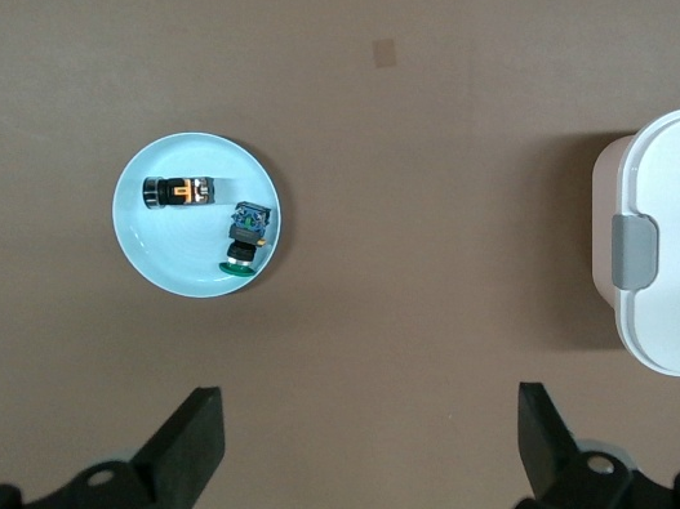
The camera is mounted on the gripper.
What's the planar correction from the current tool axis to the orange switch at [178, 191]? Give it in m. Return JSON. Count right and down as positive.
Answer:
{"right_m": -0.231, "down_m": -0.045}
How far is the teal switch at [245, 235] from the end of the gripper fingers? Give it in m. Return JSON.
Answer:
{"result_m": 0.411}
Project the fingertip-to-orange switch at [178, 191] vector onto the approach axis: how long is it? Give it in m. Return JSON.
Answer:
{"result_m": 0.369}
